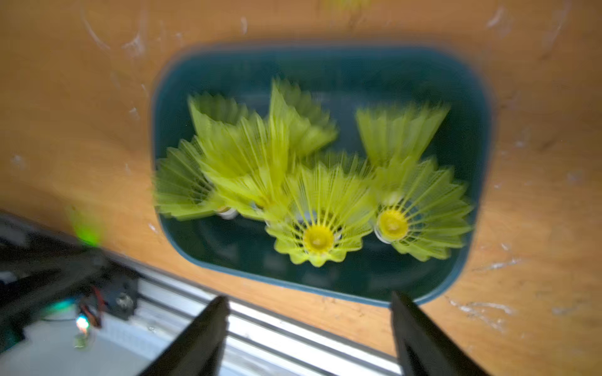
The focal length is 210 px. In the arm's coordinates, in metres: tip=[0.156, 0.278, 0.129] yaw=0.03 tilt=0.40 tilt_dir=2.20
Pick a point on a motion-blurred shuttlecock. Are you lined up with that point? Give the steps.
Motion-blurred shuttlecock: pixel (324, 225)
Where the gripper would land: (320, 256)
Offset right in the image ≈ 0.003 m
Offset up in the image ≈ 0.020 m
Image right, in the arm's axes = (cos(yaw), sin(yaw)) = (cos(0.03), sin(0.03)) = (1.000, 0.030)
Image up, in the arm's axes = (-sin(yaw), cos(yaw)) = (-0.030, 1.000)
Move = offset right × image right + offset up × image up = 0.003 × (1.000, 0.030) + 0.020 × (-0.030, 1.000) = (0.002, 0.020) m
New position = tip + move = (0.156, 0.278) + (0.002, 0.020) = (0.158, 0.298) m
Length of the move = √(0.002² + 0.020²) = 0.02010 m
Lined up (within 0.02 m)? 0.02010 ≥ 0.02, so no
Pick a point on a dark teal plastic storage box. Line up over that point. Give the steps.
Dark teal plastic storage box: pixel (352, 76)
Where the gripper would land: (320, 256)
Offset right in the image ≈ 0.017 m
Offset up in the image ≈ 0.121 m
Image right, in the arm's axes = (cos(yaw), sin(yaw)) = (cos(0.03), sin(0.03)) = (1.000, 0.030)
Image up, in the arm's axes = (-sin(yaw), cos(yaw)) = (-0.030, 1.000)
Move = offset right × image right + offset up × image up = 0.017 × (1.000, 0.030) + 0.121 × (-0.030, 1.000) = (0.013, 0.122) m
New position = tip + move = (0.156, 0.278) + (0.013, 0.122) = (0.169, 0.400) m
Length of the move = √(0.013² + 0.122²) = 0.123 m
Lined up to begin with (within 0.02 m)? 0.123 ≥ 0.02, so no
